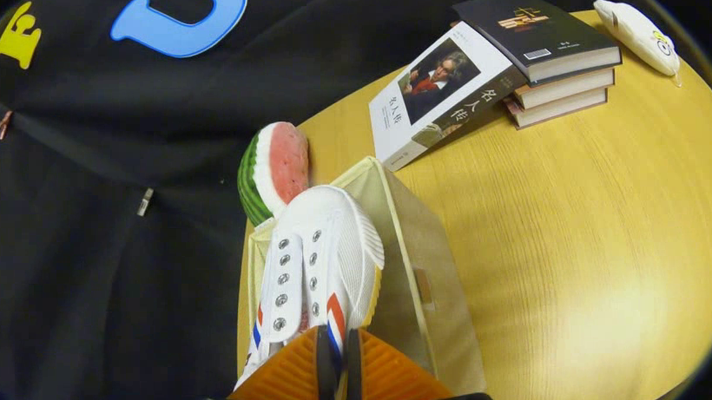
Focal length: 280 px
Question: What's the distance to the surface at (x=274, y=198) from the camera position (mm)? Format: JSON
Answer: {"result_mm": 501}

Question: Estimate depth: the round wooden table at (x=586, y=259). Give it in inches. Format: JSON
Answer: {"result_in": 9.5}

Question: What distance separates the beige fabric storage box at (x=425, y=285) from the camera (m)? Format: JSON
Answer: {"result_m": 0.205}

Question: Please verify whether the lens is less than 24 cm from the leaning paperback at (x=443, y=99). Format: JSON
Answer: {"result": false}

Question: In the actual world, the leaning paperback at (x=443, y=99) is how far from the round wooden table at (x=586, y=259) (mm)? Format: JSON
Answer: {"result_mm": 301}

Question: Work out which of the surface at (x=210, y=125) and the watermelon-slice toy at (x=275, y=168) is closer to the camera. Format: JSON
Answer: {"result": "watermelon-slice toy at (x=275, y=168)"}

